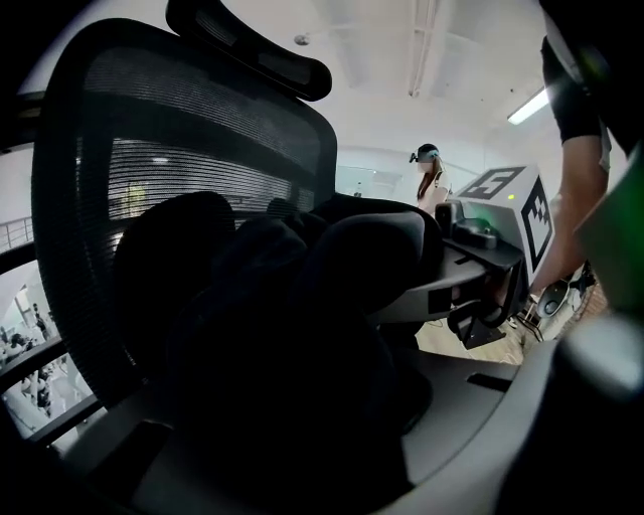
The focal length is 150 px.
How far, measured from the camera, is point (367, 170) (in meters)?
3.445

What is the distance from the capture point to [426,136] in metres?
1.909

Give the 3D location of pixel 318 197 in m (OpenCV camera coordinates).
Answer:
(-0.010, -0.142, 0.346)

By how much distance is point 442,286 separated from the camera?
77 mm

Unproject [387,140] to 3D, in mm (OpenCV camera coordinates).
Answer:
(1155, -2081, 2173)

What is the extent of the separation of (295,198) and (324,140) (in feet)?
0.630

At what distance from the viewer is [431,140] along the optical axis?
6.240 ft

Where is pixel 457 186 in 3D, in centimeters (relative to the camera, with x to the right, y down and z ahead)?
(235.5, -124.4, 199.3)

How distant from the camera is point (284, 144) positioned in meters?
0.250

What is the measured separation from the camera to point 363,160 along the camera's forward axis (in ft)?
9.464

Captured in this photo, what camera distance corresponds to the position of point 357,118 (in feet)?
7.182

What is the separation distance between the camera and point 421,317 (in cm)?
8.8

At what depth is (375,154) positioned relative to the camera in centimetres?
245.1
